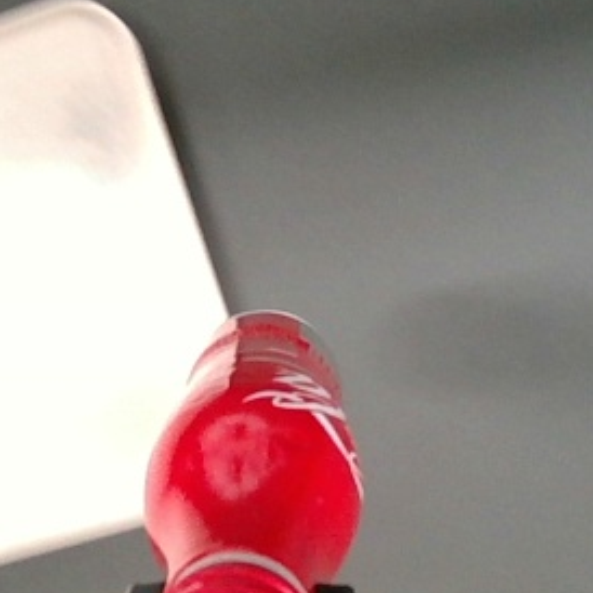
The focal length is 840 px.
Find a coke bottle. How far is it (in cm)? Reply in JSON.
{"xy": [256, 492], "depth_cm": 15.5}
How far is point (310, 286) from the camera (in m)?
0.431
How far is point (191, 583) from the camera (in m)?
0.126
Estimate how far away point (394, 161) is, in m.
0.416
